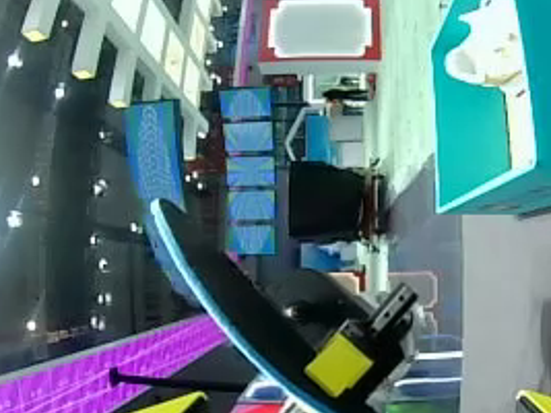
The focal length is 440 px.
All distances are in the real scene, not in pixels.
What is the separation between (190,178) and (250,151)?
131.3cm

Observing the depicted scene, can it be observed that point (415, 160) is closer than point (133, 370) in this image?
Yes

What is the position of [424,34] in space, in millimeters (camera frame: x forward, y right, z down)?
(4570, 1624, -2029)

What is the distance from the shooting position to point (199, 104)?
8839 millimetres

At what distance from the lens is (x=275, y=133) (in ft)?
27.144

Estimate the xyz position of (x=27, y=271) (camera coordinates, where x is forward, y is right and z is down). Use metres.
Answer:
(6.240, -4.074, 0.929)

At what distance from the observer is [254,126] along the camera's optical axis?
8.311m

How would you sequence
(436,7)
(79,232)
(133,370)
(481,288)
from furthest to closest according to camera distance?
(133,370)
(79,232)
(436,7)
(481,288)

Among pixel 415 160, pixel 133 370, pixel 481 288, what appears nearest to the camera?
pixel 481 288

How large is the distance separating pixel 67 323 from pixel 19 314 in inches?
44.51

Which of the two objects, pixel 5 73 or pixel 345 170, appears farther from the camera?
pixel 345 170

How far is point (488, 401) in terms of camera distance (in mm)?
746

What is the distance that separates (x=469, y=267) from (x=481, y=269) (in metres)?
0.089

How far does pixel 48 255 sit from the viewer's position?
669.4 centimetres

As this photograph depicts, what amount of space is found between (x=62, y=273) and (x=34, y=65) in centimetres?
349.6

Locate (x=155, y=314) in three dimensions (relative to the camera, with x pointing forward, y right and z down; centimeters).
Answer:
(880.3, -258.1, 220.0)

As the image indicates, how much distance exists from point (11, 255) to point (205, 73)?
521.9 cm

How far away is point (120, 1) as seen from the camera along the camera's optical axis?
7.358m

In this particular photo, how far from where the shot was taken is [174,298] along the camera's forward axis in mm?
8931

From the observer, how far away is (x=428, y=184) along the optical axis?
454.2 cm

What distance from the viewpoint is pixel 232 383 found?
7.728 meters

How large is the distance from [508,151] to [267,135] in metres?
7.720

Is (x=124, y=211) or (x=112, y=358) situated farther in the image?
(x=124, y=211)
